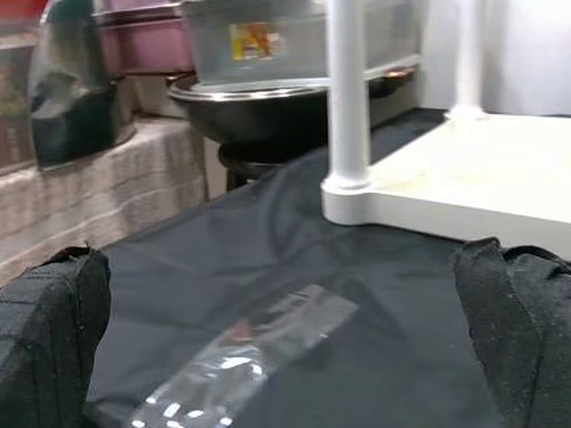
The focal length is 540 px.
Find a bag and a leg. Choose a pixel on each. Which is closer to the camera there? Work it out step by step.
Bag: at (235, 368), depth ≈ 33.4 cm
Leg: at (345, 37), depth ≈ 47.0 cm
Compare the depths: 33.4 < 47.0
Closer to the camera: bag
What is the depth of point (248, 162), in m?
0.852
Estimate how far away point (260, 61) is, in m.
0.826
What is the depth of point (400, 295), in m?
0.400
